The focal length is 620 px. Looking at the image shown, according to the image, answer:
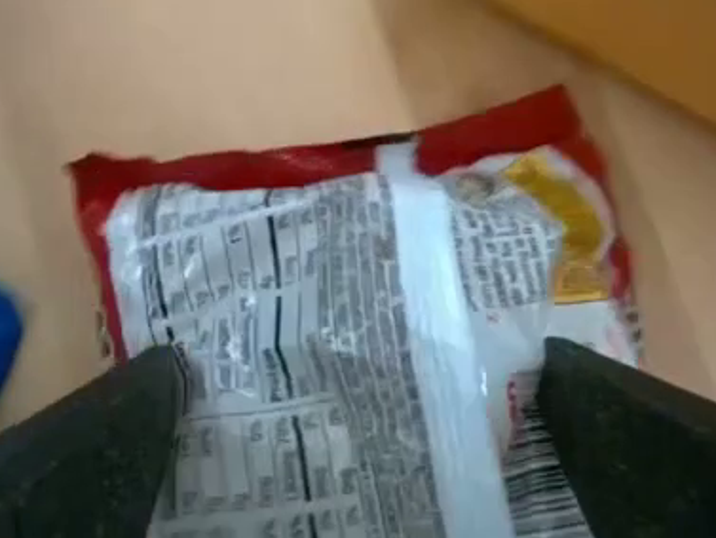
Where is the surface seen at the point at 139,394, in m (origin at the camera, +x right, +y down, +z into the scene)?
(-0.031, 0.017, 0.083)

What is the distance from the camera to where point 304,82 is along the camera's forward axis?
0.503ft

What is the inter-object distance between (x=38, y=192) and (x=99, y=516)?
0.097 metres

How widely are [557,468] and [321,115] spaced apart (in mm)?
94

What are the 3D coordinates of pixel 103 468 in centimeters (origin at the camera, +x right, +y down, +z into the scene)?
(-3.1, 2.4, 7.1)

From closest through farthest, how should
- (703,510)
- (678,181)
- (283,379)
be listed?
1. (703,510)
2. (283,379)
3. (678,181)

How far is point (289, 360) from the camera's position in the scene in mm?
110

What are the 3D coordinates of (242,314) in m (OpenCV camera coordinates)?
(-0.021, 0.008, 0.110)

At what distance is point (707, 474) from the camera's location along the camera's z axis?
0.073 meters

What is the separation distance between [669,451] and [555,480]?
35 millimetres

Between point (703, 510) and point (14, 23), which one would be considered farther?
point (14, 23)

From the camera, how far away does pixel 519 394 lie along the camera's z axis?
0.370ft

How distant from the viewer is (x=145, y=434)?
0.084 m

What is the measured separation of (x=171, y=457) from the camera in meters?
0.105

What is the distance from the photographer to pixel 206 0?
154 mm

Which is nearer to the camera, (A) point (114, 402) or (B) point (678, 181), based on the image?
(A) point (114, 402)

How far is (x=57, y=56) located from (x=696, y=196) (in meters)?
0.163

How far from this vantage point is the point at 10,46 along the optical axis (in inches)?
5.77

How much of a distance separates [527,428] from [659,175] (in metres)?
0.084

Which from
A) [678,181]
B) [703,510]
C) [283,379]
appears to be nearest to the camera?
[703,510]

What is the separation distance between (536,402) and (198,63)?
0.363ft

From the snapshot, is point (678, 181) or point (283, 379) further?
point (678, 181)

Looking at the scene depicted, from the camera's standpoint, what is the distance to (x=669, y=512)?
7.9 cm
